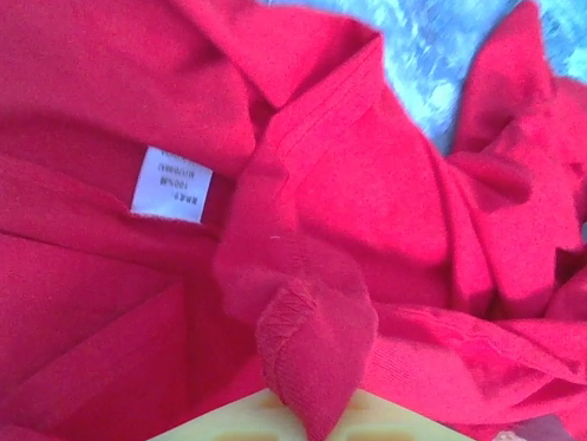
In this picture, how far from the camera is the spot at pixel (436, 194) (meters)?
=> 0.253 m
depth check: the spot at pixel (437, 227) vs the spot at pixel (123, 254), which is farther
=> the spot at pixel (437, 227)
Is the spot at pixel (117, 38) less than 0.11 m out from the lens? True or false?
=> false
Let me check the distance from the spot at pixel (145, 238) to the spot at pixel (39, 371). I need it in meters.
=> 0.062 m
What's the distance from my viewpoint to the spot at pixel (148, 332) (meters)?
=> 0.186 m
